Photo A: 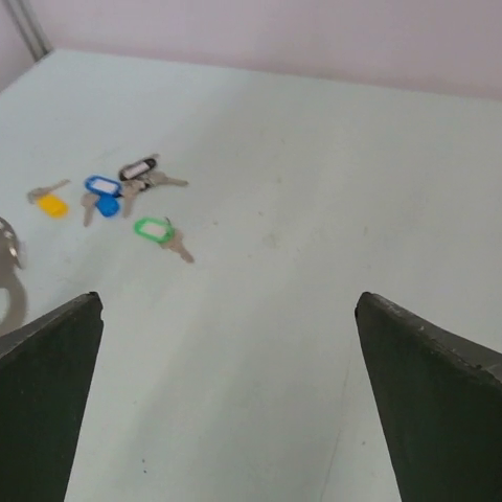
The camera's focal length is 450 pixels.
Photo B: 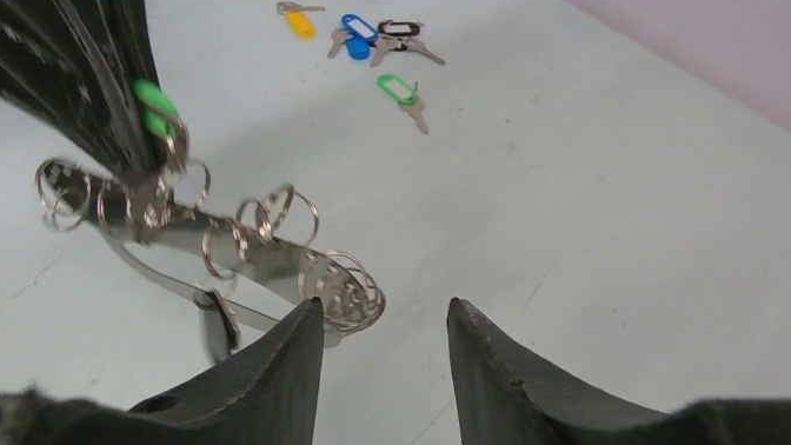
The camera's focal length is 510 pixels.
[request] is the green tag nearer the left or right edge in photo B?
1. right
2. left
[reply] 2.
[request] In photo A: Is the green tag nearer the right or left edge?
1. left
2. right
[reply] 1.
